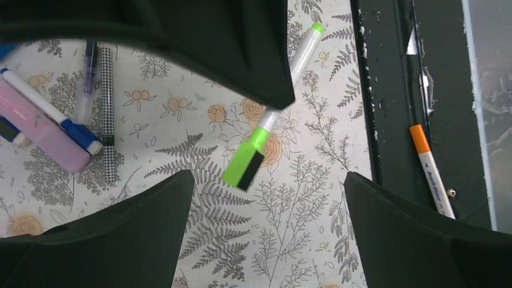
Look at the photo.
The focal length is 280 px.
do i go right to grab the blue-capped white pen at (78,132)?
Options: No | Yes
No
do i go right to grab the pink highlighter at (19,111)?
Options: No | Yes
No
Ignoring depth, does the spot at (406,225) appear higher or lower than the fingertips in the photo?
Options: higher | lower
lower
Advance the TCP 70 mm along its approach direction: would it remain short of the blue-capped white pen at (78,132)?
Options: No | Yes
Yes
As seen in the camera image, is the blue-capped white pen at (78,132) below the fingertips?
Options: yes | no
no
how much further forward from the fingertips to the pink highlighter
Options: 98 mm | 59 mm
98 mm
